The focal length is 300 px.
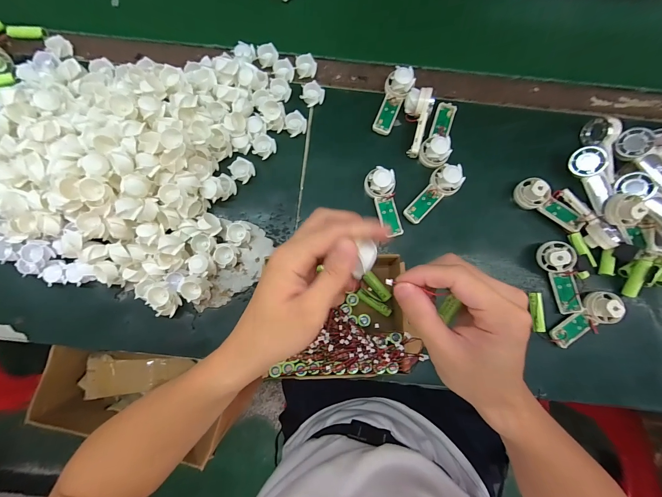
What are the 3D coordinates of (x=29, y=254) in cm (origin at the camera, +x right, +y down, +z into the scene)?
(-37.1, 0.7, 37.0)

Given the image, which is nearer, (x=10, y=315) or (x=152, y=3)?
(x=10, y=315)

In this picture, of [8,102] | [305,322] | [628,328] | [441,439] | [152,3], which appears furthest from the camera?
[152,3]

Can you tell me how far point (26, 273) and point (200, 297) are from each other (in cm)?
22.3

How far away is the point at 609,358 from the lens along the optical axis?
0.392 m

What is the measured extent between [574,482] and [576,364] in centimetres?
19.7

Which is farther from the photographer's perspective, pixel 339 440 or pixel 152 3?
pixel 152 3

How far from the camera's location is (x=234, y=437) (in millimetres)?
1030

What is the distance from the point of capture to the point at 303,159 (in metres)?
0.422

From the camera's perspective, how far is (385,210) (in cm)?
40.3

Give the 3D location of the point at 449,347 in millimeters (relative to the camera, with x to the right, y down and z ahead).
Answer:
(79, 66, 201)

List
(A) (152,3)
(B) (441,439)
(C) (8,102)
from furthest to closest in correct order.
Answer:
(A) (152,3) → (B) (441,439) → (C) (8,102)

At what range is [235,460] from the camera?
1010 mm

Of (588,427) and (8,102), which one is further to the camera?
(588,427)

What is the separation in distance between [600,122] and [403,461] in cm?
51.5

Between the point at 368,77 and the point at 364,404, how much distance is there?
0.499m

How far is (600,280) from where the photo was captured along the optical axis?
15.81 inches

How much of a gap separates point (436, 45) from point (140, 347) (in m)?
0.802

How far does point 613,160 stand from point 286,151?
0.427 meters

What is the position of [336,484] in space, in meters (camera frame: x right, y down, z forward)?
(0.006, 0.256, 0.326)

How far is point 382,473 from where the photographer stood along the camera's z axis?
35.1 cm

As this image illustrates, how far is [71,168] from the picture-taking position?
1.069 feet

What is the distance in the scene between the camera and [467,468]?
0.439 m
